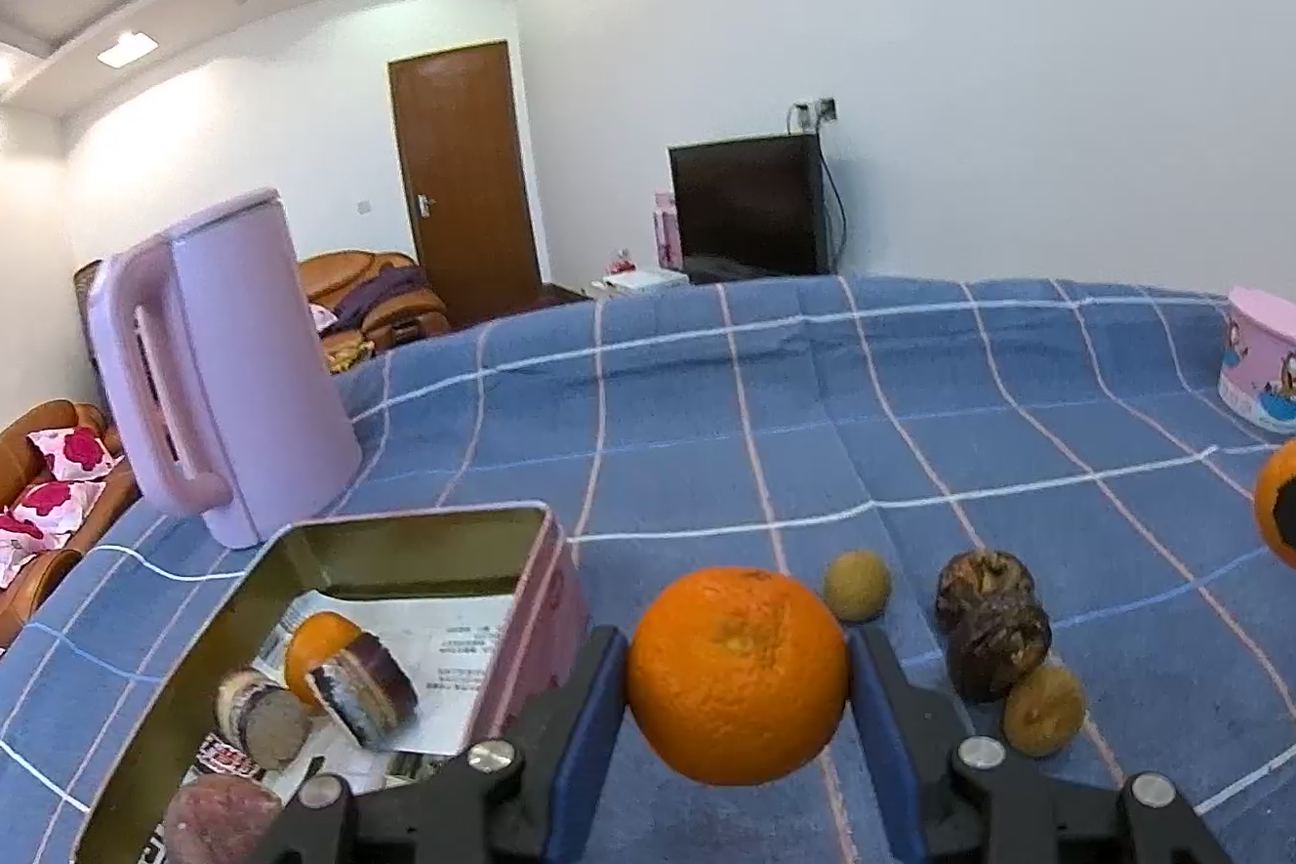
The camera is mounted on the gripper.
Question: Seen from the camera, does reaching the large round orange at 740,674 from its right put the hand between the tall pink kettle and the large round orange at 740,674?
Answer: no

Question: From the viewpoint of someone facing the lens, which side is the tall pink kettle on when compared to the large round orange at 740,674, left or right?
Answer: right

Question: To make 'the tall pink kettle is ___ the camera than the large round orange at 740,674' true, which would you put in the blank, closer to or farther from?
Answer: farther from

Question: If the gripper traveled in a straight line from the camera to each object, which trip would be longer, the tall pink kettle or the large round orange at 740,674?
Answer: the tall pink kettle

